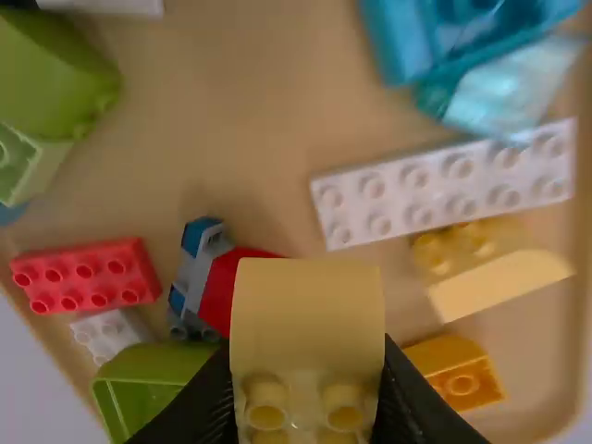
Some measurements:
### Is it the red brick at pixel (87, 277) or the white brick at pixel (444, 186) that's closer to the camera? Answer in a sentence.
It's the white brick.

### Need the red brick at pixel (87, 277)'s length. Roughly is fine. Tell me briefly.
About 7 cm, I think.

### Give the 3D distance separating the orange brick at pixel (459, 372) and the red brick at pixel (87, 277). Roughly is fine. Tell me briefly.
About 19 cm.

